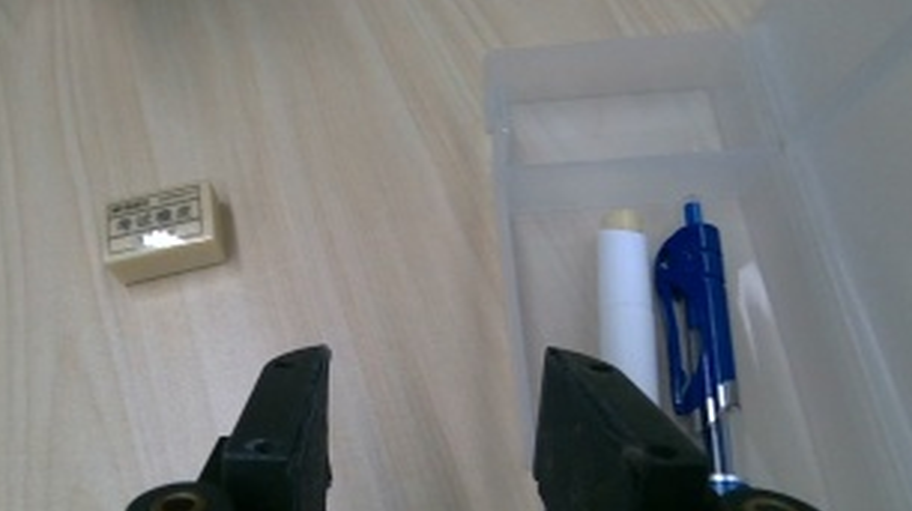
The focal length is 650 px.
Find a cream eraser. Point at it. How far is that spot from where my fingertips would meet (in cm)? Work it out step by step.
Where the fingertips would meet: at (421, 387), depth ≈ 11.2 cm
Cream eraser: at (165, 225), depth ≈ 18.2 cm
Forward = object depth - fingertip depth = 18.2 - 11.2 = 7.0 cm
Right of the fingertips ≈ -6.6 cm
Down from the fingertips ≈ -4.1 cm
Straight-line distance = √(forward² + right² + down²) = √(7.0² + (-6.6)² + (-4.1)²) = 10.5 cm
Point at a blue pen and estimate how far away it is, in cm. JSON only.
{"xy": [689, 276], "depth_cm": 16.2}
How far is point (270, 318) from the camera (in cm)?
18.1
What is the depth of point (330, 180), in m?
0.198
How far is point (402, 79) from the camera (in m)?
0.212
